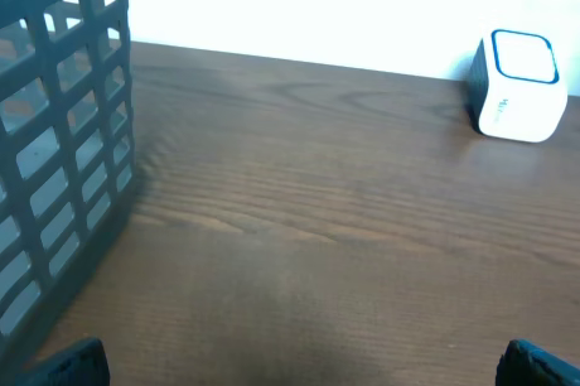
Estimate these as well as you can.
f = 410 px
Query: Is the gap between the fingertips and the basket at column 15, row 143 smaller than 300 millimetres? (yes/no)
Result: yes
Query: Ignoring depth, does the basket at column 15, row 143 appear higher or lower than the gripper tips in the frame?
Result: higher
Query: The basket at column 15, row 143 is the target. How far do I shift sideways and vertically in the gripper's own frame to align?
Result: left 113 millimetres and up 28 millimetres
